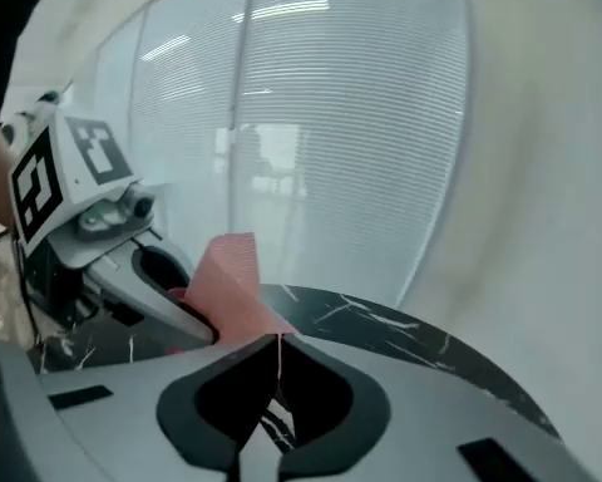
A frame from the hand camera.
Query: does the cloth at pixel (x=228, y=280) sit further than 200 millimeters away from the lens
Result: No
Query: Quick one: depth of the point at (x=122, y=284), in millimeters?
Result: 86 millimeters
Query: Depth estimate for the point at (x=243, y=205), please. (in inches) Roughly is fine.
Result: 41 inches
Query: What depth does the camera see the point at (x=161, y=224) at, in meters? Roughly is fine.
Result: 1.23 meters
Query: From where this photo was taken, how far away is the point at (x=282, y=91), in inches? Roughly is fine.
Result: 30 inches
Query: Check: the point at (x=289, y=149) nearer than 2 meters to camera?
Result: Yes
